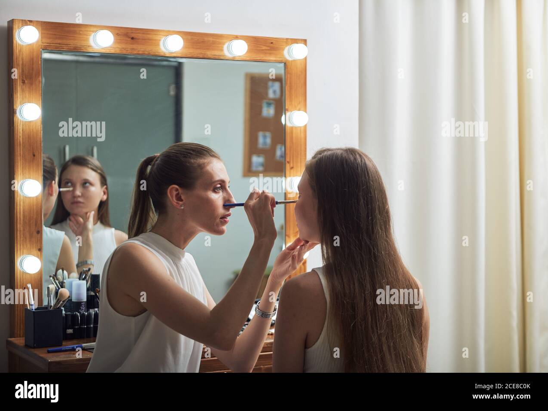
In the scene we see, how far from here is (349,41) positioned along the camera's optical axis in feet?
7.10

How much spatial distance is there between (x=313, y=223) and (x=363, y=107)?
3.23ft

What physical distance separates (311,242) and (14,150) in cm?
94

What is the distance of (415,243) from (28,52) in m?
1.40

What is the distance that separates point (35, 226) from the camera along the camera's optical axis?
5.76 feet

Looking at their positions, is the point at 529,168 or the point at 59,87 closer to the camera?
the point at 59,87

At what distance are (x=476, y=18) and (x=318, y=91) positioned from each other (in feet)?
2.13

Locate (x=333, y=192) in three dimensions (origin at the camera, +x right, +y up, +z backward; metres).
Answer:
(0.11, 0.02, -1.18)

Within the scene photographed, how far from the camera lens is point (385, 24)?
211cm

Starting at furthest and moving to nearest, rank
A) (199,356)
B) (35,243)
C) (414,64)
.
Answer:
(414,64), (35,243), (199,356)

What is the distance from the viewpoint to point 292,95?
2043 millimetres

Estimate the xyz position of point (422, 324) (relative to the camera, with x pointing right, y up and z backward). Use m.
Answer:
(0.29, -0.23, -1.21)

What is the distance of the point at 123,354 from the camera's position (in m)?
1.23

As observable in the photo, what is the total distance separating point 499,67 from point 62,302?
1703 millimetres

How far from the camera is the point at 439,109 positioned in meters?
2.19

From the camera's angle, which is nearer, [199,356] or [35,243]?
[199,356]

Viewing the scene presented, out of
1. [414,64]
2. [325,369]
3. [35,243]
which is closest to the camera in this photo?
[325,369]

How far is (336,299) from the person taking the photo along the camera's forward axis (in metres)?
1.10

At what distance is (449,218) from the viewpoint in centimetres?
223

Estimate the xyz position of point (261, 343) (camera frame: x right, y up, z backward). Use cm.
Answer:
(-3, -31, -140)

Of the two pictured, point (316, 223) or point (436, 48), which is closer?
point (316, 223)

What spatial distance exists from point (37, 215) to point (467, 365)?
5.07ft
